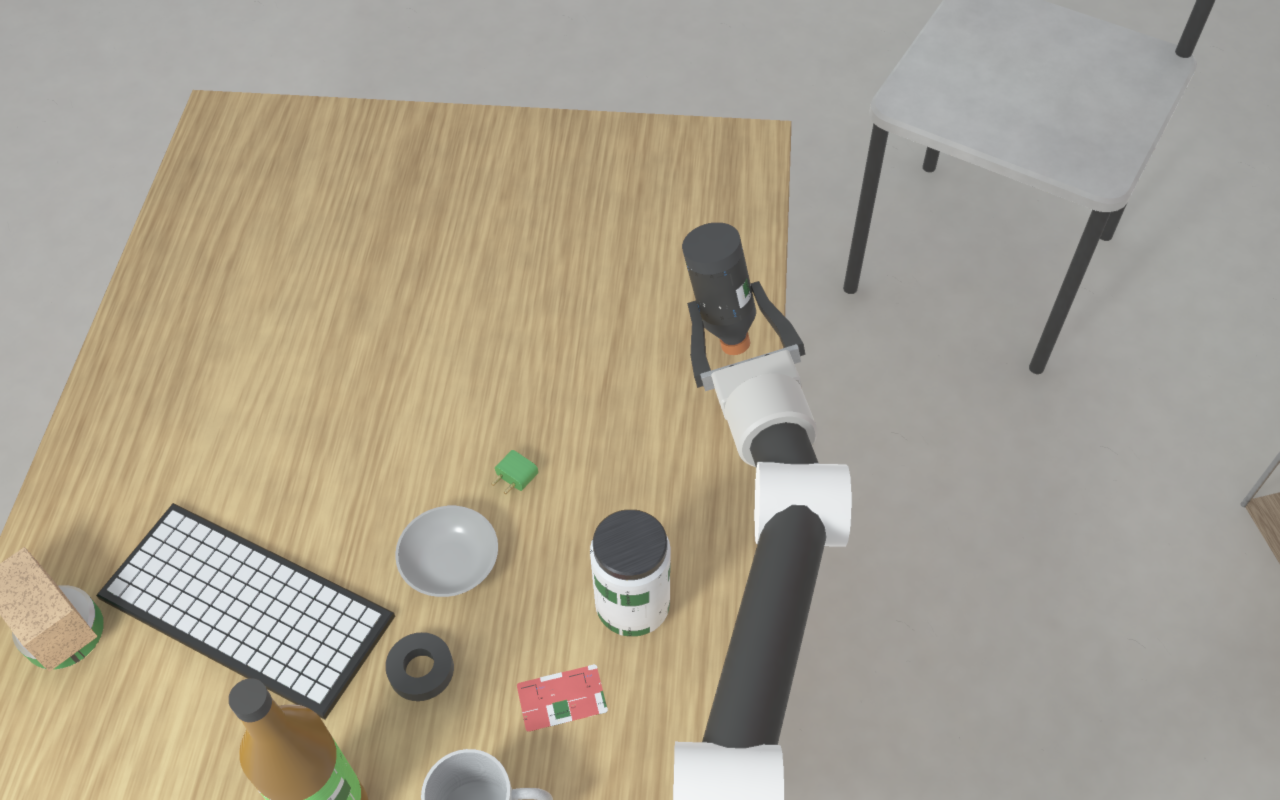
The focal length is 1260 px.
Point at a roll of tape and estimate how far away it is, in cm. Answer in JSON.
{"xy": [426, 682], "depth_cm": 129.4}
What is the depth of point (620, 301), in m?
1.602
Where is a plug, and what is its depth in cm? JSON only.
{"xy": [515, 471], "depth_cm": 143.4}
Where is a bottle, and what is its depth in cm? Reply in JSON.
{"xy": [721, 283], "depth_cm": 118.2}
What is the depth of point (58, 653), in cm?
128.1
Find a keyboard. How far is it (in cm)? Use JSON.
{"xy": [248, 609], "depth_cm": 134.6}
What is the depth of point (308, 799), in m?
1.099
